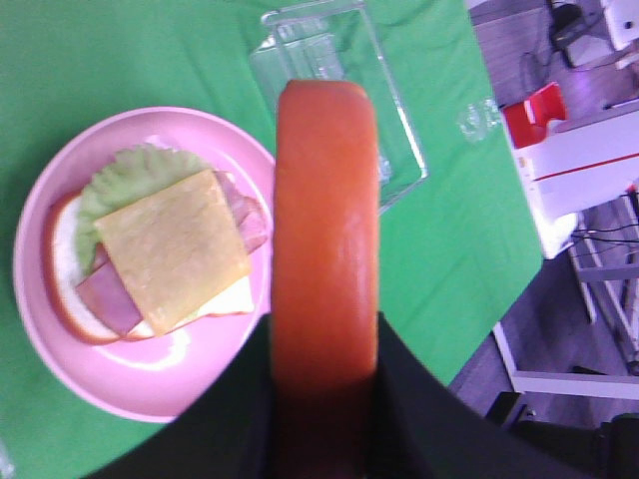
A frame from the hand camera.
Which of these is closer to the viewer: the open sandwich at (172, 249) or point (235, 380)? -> point (235, 380)
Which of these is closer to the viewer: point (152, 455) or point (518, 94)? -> point (152, 455)
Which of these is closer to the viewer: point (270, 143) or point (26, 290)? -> point (26, 290)
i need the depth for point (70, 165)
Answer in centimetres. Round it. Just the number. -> 30
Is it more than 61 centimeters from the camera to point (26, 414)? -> No.
